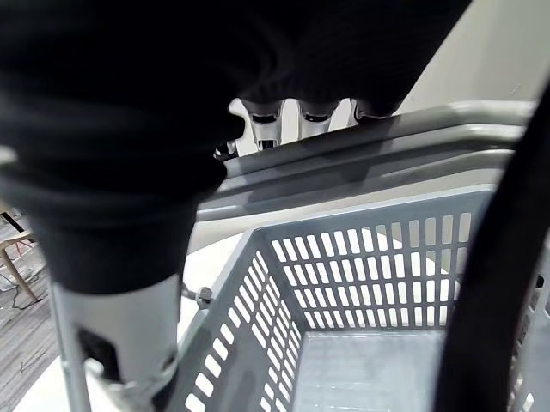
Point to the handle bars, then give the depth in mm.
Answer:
(360, 160), 87 mm

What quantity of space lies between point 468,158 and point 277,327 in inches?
10.47

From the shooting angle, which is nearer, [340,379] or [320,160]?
[320,160]

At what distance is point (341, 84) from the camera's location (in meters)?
0.077

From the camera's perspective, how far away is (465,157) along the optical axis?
3.18 inches

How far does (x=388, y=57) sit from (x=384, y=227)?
0.206m

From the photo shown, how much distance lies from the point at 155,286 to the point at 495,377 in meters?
0.110

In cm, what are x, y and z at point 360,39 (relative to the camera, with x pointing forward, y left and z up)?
(6.2, -2.2, 4.2)

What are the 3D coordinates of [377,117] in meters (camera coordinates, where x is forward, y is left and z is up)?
(0.090, -0.038, 0.035)

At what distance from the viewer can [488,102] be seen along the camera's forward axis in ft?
0.244

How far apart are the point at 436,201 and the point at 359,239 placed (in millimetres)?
77

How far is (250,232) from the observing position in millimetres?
284

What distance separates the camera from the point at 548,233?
0.211 ft

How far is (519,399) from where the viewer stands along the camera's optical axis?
7.22 inches

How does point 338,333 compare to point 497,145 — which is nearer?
point 497,145

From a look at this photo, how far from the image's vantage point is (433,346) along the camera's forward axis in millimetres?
291

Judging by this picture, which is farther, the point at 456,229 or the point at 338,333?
the point at 338,333

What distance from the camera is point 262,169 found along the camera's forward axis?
0.108 meters
